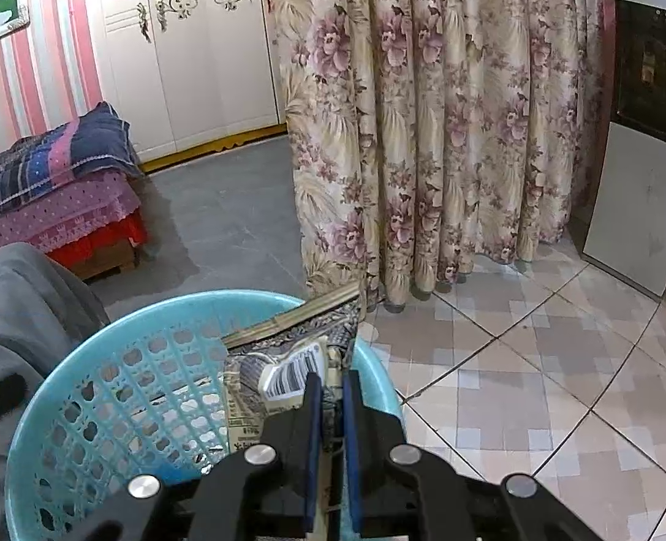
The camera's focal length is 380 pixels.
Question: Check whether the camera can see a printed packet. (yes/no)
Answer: Yes

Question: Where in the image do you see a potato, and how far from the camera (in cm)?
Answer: I can't find the potato in this picture.

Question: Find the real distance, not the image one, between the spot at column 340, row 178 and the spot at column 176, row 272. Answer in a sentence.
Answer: The direct distance between the spot at column 340, row 178 and the spot at column 176, row 272 works out to 82.6 centimetres.

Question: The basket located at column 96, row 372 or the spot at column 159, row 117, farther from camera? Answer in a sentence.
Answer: Checking the basket located at column 96, row 372 against the spot at column 159, row 117, the farther from the camera turns out to be the spot at column 159, row 117.

